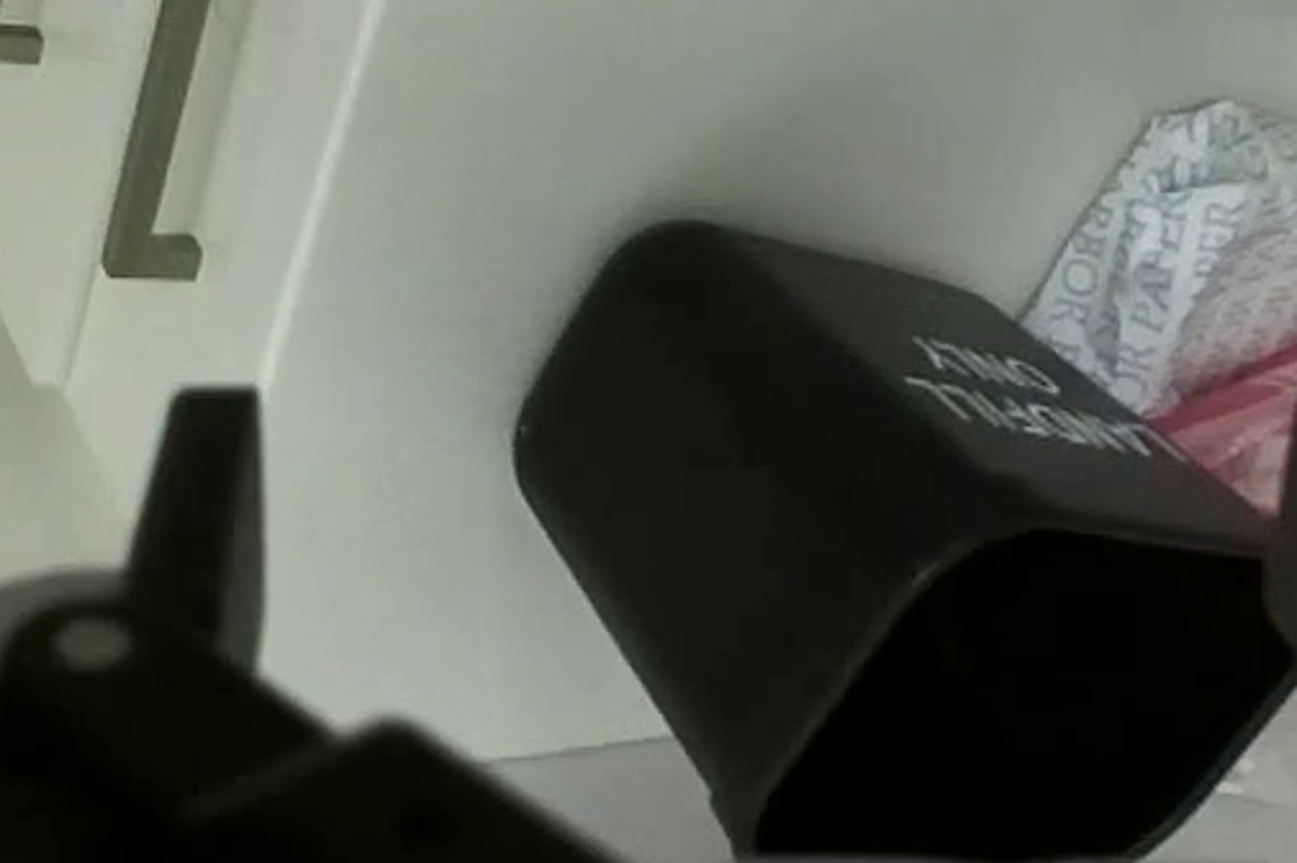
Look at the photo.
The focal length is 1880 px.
Not the length, the width: how wide is the black bin seen at (810, 450) in centimeters? No need to be exact. Say it as you would aloud.
=> twenty-three centimetres
What distance separates the black bin seen at (810, 450) from the camera in centimeters? No need to be exact. Say it as you would aloud.
=> forty-eight centimetres
